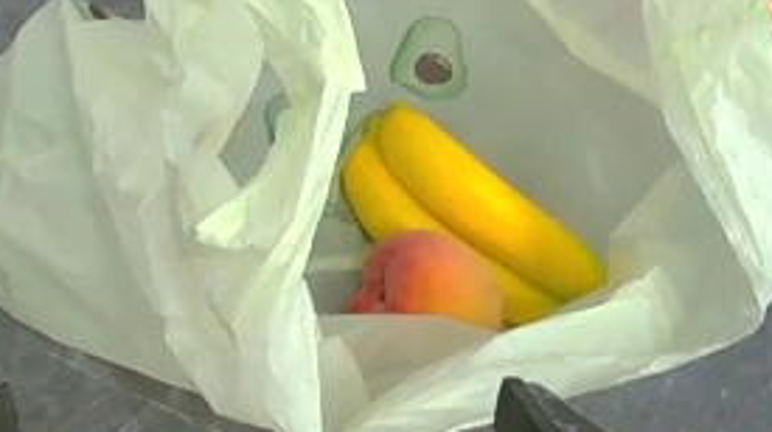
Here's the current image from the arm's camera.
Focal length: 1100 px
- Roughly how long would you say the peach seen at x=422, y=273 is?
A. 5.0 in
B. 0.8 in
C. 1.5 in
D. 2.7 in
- D
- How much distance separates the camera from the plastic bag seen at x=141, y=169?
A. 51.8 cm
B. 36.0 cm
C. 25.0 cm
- B
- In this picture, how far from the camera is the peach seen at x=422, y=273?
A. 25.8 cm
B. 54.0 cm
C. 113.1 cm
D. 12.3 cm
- B
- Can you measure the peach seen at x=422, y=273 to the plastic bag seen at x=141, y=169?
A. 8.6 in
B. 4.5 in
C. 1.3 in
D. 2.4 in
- A
